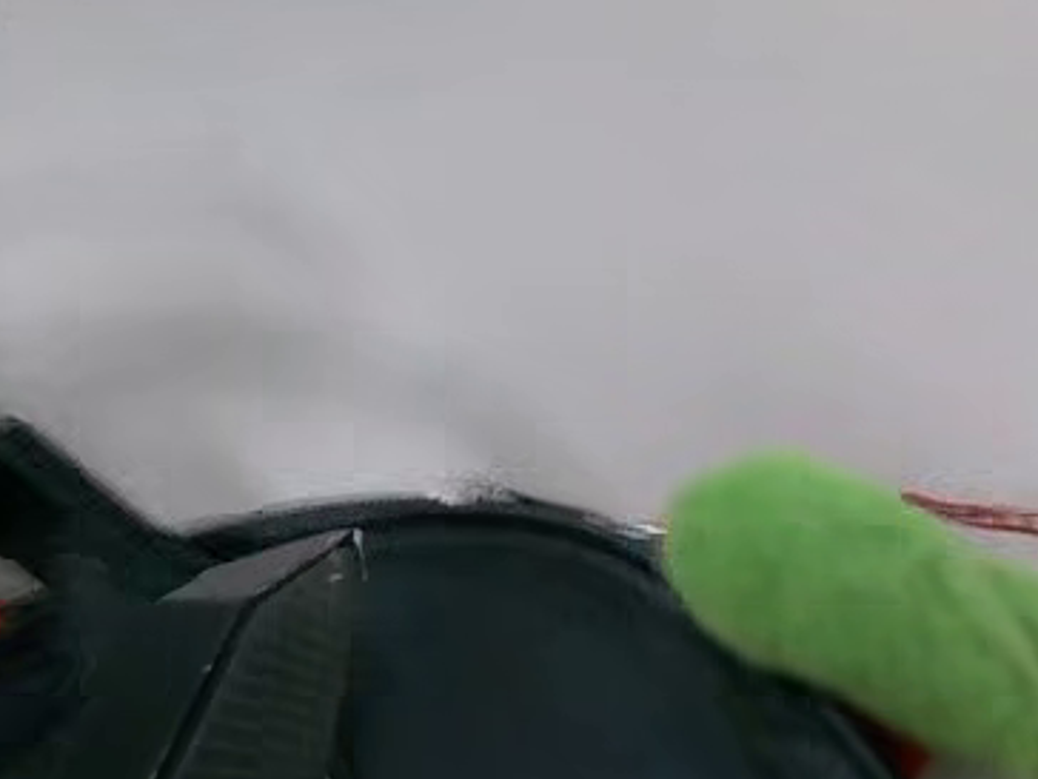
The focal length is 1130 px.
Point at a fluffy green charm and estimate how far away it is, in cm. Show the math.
Pixel: (814, 574)
Opposite edges: (852, 704), (938, 523)
Size in the image = √((938 - 852)² + (704 - 523)²) = 200 px
Physical size ≈ 3.0 cm
Distance = focal length · physical size / size in the image = 1130 · 3.0 / 200 = 16.9 cm
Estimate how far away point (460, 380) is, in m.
0.242
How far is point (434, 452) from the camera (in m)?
0.229
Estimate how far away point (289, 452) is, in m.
0.230
